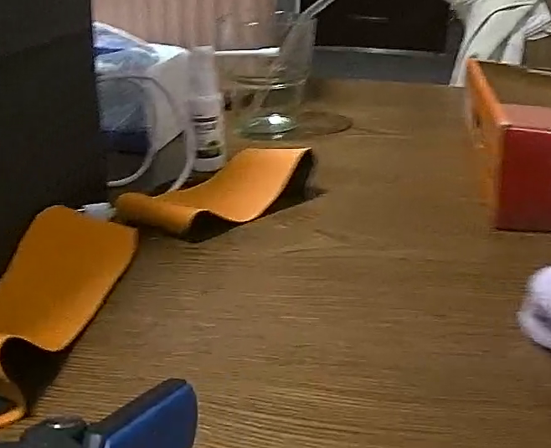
### Can you tell how far point (64, 75) is from the camera (mm)?
About 360 mm

### How far away does point (131, 218) sit from the point where this was shot (mm)?
About 401 mm

### Depth reading at point (138, 18) (mm)?
About 591 mm

### Where along the depth axis is point (347, 337), counting from the camera (mm)?
About 294 mm

### Where along the depth axis is point (279, 349), counting from the camera (mm)?
About 288 mm

